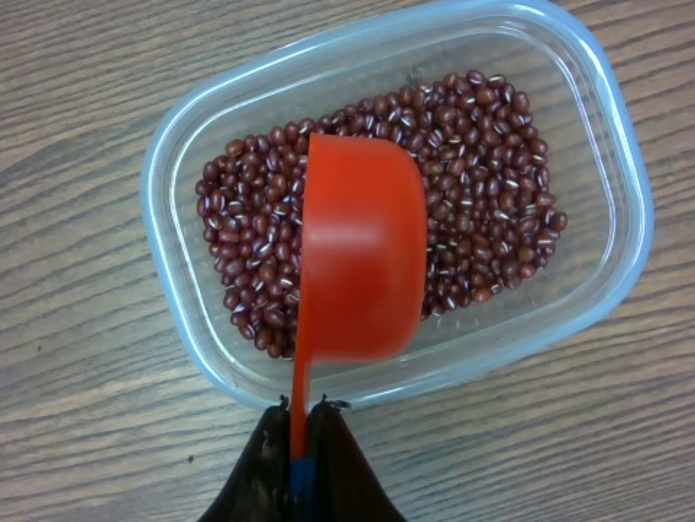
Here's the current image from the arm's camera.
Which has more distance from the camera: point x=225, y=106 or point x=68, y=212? Point x=68, y=212.
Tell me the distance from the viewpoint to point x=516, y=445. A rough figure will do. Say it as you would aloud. Two hundred thirty millimetres.
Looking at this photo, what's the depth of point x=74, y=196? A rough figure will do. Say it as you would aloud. Two hundred sixteen millimetres.
